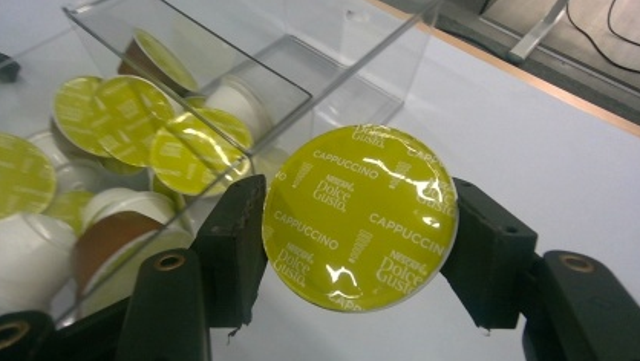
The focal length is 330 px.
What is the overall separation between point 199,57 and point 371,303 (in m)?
0.211

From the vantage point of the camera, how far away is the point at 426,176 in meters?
0.083

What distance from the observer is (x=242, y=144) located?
0.590ft

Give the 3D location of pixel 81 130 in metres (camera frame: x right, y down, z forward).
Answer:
(-0.137, -0.029, 0.190)

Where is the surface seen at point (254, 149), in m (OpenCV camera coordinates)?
(-0.029, -0.014, 0.146)

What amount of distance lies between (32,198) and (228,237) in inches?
6.94

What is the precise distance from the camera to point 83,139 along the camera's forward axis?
19.0 centimetres

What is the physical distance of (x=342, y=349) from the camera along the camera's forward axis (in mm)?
206

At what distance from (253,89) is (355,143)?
135mm

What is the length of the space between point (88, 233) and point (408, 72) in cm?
25.2

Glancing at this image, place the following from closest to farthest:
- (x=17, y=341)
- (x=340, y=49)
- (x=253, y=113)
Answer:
1. (x=17, y=341)
2. (x=253, y=113)
3. (x=340, y=49)

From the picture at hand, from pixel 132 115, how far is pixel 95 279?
9.8 cm

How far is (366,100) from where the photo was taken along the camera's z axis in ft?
0.821

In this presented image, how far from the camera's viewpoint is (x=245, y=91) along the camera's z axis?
0.204 meters

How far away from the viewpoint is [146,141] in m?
0.194

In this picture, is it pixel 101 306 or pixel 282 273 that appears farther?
pixel 101 306

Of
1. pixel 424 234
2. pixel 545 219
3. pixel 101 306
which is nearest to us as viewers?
pixel 424 234

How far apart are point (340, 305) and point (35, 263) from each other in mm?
149

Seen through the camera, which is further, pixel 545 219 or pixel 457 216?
pixel 545 219

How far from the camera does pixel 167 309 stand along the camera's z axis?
0.054m

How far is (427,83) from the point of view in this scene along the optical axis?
0.340 m

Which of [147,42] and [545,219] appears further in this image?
[545,219]

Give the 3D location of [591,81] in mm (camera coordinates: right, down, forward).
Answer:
(1176, -428, 1430)
